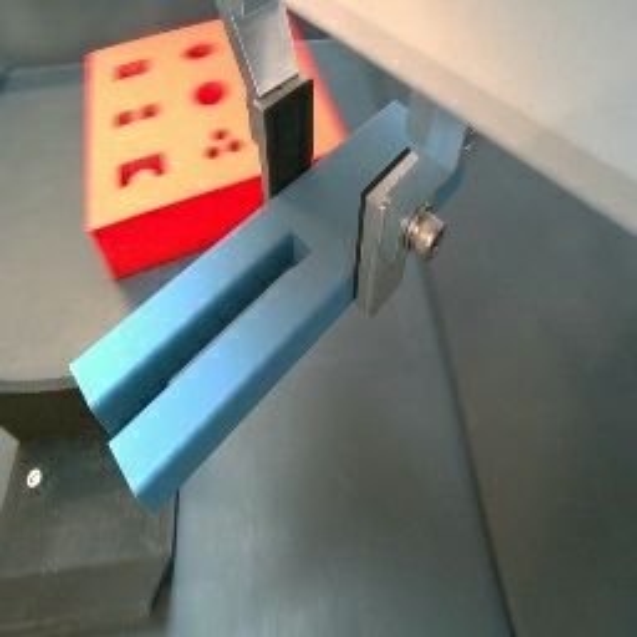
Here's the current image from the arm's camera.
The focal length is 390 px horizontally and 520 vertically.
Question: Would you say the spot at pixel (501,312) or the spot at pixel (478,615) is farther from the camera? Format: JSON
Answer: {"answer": "spot at pixel (501,312)"}

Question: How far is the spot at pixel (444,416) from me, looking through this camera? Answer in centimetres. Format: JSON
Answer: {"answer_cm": 29.0}

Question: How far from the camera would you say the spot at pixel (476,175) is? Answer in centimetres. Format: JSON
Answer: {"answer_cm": 32.5}

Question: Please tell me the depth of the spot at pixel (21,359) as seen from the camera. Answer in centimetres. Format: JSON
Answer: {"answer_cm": 32.3}

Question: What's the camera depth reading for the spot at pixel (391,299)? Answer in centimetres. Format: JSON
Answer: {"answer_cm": 33.8}

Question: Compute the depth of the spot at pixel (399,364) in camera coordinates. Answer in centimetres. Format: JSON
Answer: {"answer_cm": 31.0}

